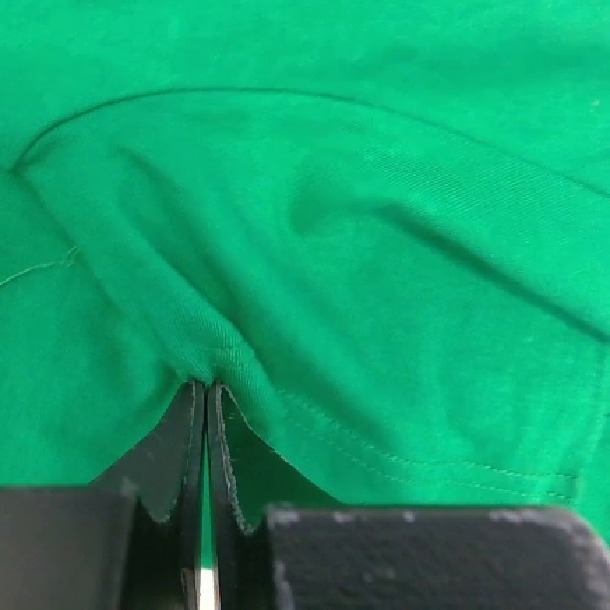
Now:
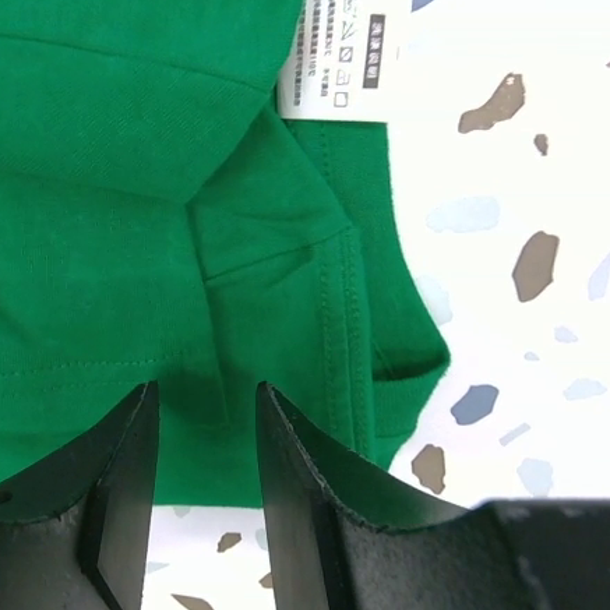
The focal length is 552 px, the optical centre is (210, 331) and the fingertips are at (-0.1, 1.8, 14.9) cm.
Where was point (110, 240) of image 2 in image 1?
[548, 364]
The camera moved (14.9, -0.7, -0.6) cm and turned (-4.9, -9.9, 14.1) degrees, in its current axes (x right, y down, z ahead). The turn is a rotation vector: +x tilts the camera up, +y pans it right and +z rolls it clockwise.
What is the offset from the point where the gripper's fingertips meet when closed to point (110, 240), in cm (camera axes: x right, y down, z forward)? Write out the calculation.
Same point in image 1: (548, 364)
Lens distortion: small
With the camera's turn undone = (548, 364) rotated by (4.9, 9.9, -14.1) degrees = (689, 210)
Disparity in x = 689 - 110 = 579 px
Pixels from centre = 689 - 210 = 479 px
Depth = (focal length × move right - pixels from centre × move ahead) / disparity = (552 × 14.9 - 479 × (-0.6)) / 579 = (8224.8 - (-287.4)) / 579 = 8512.2 / 579 = 14.7 cm
Right of the camera = (x - centre x) × depth / focal length = (110 - 210) × 14.7 / 552 = -2.7 cm
Down from the camera = (y - centre y) × depth / focal length = (240 - 331) × 14.7 / 552 = -2.4 cm
From the fingertips = (right, down, depth) - fingertips = (-2.7, -2.4, 14.7) - (-0.1, 1.8, 14.9) = (-2.6, -4.2, -0.2) cm
Between the fingers? no
